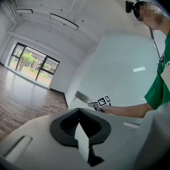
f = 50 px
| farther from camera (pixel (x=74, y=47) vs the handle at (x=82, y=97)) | Pixel (x=74, y=47) |
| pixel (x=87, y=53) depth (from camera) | 3.0 m |
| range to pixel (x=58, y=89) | 3.0 m |
